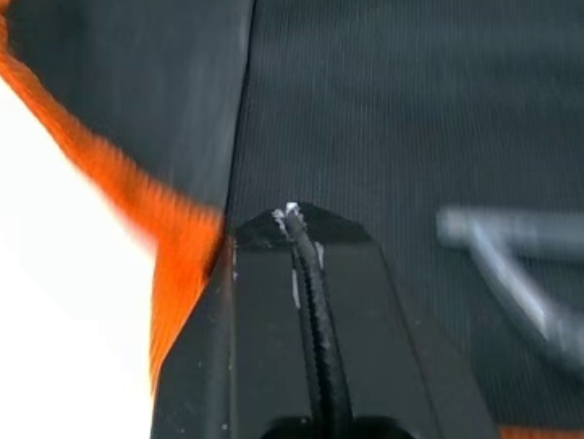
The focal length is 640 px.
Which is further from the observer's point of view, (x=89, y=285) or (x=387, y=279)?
(x=89, y=285)

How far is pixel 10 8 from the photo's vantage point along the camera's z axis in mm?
128

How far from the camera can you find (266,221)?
9.7 cm

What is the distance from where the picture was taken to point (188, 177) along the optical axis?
114mm

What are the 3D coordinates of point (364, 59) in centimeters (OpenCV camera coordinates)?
(1.4, -3.1, 12.5)

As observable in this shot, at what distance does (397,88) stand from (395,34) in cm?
1.3

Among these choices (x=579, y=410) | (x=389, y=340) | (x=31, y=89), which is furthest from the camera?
(x=31, y=89)

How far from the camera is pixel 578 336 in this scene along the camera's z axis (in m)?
0.095

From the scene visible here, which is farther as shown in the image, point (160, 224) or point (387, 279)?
point (160, 224)

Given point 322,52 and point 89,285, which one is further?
point 322,52

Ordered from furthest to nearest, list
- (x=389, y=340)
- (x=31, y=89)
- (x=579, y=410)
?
1. (x=31, y=89)
2. (x=579, y=410)
3. (x=389, y=340)

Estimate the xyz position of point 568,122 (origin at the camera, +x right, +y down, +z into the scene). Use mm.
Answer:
(48, -17, 116)

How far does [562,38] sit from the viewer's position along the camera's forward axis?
0.125 metres

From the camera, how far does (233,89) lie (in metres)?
0.123

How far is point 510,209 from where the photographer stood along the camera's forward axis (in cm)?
10.7

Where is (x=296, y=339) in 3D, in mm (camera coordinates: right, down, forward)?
(0, 12, 64)

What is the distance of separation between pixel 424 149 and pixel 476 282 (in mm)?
26

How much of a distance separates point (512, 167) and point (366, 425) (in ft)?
0.221

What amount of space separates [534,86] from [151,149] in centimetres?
7.2

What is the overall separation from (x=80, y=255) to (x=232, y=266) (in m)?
0.043

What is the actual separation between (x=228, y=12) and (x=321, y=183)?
0.150 ft

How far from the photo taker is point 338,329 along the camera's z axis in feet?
0.214

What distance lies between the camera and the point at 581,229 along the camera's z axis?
0.342 ft
